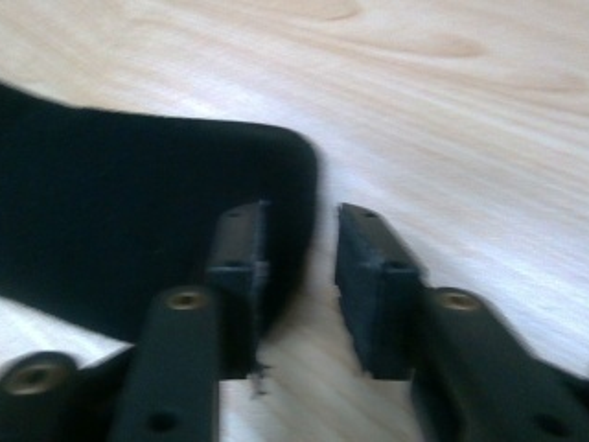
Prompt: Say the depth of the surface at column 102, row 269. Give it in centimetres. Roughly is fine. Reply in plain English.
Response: I'd estimate 12 cm.

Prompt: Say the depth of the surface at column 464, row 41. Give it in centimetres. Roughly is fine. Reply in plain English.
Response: I'd estimate 16 cm.

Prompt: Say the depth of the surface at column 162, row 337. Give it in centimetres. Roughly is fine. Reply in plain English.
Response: I'd estimate 6 cm.

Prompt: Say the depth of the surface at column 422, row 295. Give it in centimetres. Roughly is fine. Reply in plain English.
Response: I'd estimate 8 cm.

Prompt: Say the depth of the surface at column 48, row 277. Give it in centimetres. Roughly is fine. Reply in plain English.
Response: I'd estimate 12 cm.

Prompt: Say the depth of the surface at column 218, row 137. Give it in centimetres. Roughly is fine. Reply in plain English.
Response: I'd estimate 13 cm.

